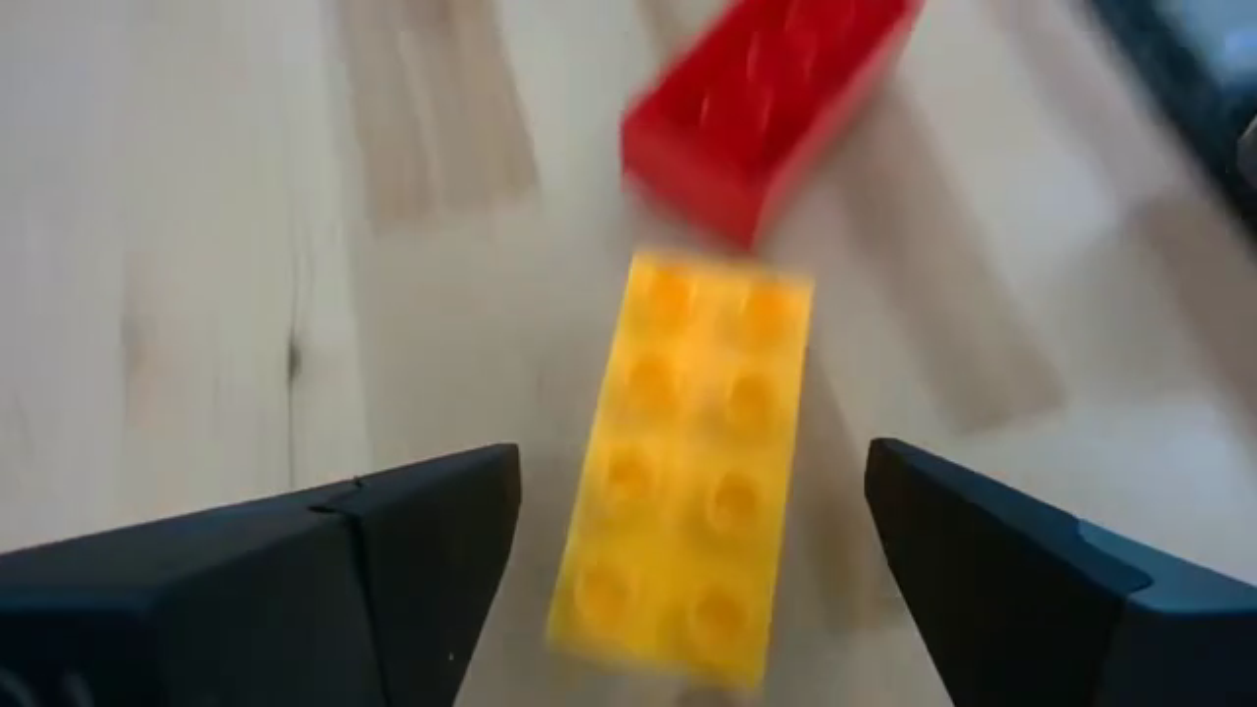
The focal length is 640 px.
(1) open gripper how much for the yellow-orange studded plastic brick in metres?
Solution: 0.03 metres.
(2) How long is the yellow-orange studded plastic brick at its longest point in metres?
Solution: 0.06 metres.
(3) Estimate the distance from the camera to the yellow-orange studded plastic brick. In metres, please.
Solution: 0.09 metres.
